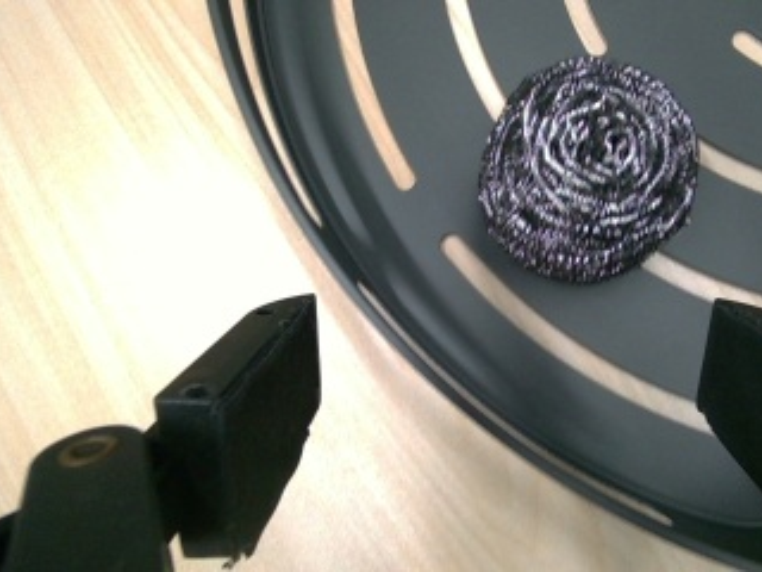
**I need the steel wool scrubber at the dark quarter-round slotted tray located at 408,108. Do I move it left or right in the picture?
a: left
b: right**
a

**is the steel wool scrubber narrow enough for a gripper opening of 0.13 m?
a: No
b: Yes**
b

